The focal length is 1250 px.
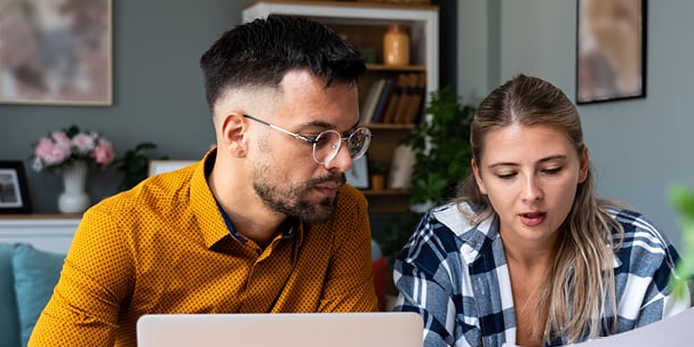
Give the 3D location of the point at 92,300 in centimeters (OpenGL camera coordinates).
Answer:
(-37, -19, -189)

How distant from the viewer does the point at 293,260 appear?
6.89 ft

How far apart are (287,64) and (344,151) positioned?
0.17 meters

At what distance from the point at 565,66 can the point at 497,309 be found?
3.37 m

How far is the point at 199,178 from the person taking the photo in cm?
209

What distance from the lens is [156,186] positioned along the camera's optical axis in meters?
2.09

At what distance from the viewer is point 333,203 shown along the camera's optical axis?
81.1 inches

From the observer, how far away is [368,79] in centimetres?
653

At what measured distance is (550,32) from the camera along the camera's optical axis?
5392mm

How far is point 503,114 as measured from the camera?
2054mm

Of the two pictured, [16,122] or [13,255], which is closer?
[13,255]

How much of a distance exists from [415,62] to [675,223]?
229 centimetres

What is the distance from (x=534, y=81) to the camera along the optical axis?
2.09 metres

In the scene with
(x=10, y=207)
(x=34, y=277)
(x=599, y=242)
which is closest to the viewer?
(x=599, y=242)

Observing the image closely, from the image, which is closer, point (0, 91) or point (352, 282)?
point (352, 282)

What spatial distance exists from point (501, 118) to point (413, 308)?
35cm

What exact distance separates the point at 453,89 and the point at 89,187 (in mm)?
1915

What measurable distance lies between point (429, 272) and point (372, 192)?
4.34 m

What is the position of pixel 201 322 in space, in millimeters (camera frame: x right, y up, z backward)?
(-160, -166, -1404)

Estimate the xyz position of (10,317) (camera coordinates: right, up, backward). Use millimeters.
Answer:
(-1054, -458, -4056)

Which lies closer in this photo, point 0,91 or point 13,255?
point 13,255

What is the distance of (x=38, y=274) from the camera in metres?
4.08

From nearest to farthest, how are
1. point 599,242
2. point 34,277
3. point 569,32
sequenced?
point 599,242 → point 34,277 → point 569,32
